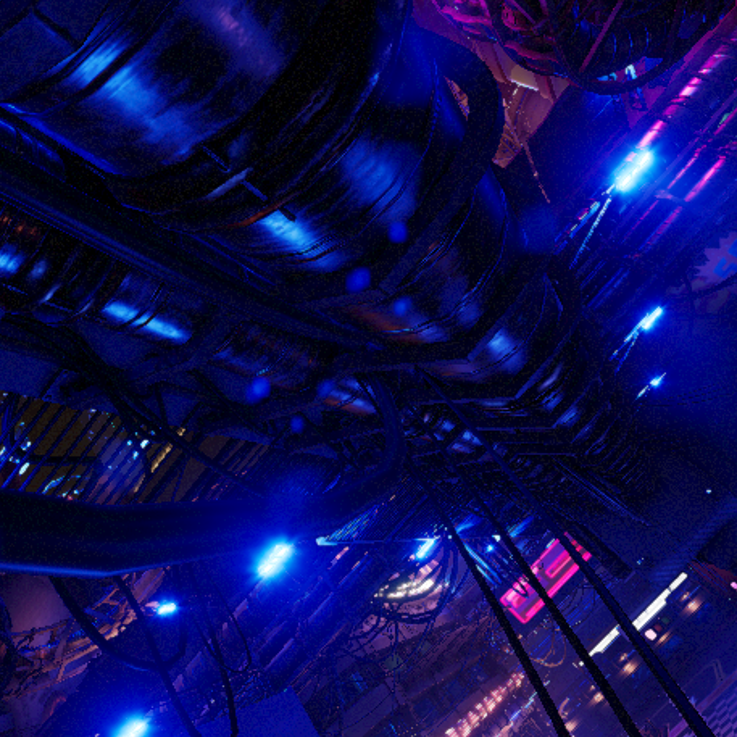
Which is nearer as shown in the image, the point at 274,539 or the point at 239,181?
the point at 274,539

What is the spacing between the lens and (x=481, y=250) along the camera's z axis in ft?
12.2

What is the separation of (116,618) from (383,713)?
51.9ft

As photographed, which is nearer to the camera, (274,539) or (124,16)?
(274,539)

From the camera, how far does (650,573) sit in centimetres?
2658

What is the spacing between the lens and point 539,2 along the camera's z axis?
1157 centimetres

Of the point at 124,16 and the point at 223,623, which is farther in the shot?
the point at 223,623

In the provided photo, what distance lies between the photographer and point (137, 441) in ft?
18.5

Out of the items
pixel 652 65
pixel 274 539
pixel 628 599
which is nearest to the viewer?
pixel 274 539

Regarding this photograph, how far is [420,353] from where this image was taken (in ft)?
14.5

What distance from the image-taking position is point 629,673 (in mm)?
62093

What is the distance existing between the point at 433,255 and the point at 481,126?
815 mm

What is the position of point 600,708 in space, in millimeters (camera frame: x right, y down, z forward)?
(26359, 38787, 63087)

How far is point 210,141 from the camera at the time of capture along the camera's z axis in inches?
81.1

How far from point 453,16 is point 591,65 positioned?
4.16 metres

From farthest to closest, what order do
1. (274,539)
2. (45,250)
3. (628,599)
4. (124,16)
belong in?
(628,599) → (45,250) → (124,16) → (274,539)

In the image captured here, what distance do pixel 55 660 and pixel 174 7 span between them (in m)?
35.0

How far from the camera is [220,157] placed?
208 centimetres

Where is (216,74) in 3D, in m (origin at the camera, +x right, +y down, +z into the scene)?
(-0.57, -1.10, 1.84)

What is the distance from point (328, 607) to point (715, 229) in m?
21.4

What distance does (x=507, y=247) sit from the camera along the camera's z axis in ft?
13.3

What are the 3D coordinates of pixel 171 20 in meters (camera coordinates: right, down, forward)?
(-0.66, -1.17, 1.63)

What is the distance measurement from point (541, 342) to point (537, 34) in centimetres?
950
